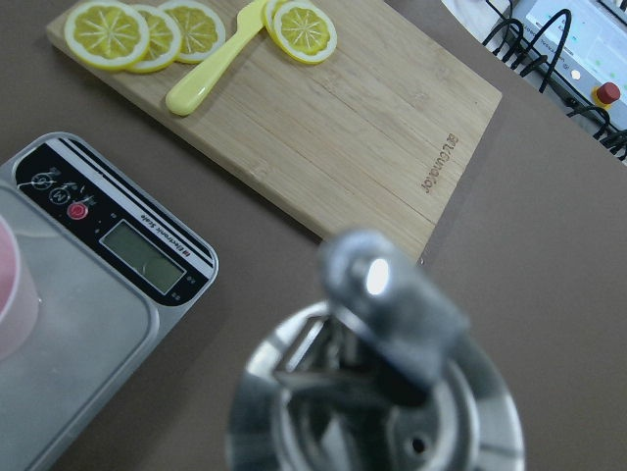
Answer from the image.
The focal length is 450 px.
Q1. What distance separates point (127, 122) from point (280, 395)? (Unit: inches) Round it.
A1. 10

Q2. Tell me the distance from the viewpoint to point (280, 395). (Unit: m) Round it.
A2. 0.20

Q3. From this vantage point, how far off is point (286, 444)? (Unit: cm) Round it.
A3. 18

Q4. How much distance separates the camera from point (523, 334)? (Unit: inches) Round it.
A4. 16

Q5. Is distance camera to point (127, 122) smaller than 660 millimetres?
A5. Yes.

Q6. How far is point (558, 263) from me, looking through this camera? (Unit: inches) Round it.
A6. 17

